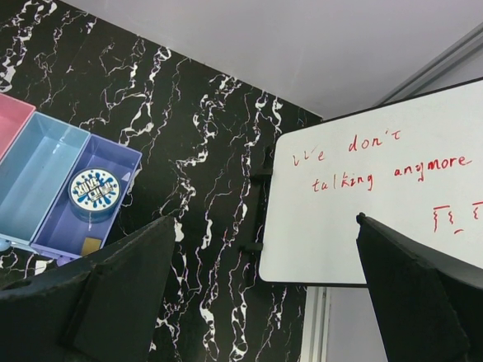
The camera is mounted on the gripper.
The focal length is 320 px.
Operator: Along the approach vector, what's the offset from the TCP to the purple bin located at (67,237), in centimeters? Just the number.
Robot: 15.2
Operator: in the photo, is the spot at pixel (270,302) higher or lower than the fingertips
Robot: lower
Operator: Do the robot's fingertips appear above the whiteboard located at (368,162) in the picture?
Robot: no
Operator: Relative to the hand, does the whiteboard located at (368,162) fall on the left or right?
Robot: right
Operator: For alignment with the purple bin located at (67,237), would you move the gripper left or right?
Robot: left
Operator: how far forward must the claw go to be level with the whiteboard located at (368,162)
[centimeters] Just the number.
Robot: 27.1
